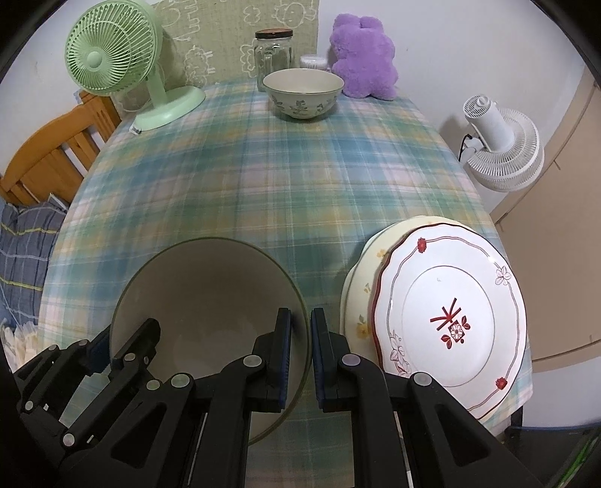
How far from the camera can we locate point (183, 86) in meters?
0.39

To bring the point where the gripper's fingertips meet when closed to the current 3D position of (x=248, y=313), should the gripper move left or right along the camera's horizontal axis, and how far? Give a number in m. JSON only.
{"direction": "left", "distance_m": 0.035}

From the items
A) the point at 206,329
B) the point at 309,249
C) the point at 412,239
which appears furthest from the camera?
the point at 309,249

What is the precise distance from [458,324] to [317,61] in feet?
1.60

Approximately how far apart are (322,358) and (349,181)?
0.777 feet

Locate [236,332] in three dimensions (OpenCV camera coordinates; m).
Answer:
(-0.044, 0.053, 0.153)

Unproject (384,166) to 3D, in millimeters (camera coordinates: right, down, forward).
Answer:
(117, -124, 285)

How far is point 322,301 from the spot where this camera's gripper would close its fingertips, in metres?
0.08

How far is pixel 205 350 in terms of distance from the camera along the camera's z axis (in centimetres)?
15.0

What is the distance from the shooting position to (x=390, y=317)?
0.504 ft

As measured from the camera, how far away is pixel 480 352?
15.3cm

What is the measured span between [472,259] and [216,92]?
55.7 centimetres

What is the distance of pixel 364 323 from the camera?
0.15 meters

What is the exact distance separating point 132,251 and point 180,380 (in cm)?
23.0

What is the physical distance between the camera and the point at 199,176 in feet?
0.89

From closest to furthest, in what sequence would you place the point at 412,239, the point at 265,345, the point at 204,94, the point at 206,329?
1. the point at 265,345
2. the point at 206,329
3. the point at 412,239
4. the point at 204,94

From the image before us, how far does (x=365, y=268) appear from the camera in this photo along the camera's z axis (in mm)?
175

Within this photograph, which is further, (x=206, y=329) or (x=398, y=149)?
(x=398, y=149)

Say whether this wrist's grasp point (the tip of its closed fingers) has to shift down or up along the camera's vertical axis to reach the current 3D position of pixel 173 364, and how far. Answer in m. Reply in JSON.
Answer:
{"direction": "down", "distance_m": 0.040}

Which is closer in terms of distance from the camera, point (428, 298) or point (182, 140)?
point (428, 298)

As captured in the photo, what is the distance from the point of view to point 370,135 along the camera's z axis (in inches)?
12.50

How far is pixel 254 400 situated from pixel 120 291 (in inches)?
9.12

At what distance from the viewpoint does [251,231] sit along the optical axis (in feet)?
0.77

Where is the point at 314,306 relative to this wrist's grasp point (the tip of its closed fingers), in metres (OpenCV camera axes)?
(0.012, 0.007, 0.073)

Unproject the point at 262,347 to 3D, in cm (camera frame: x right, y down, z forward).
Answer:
(-1.5, 3.7, 8.9)

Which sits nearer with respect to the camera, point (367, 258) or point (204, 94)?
point (367, 258)

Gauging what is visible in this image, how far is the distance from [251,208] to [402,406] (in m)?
0.23
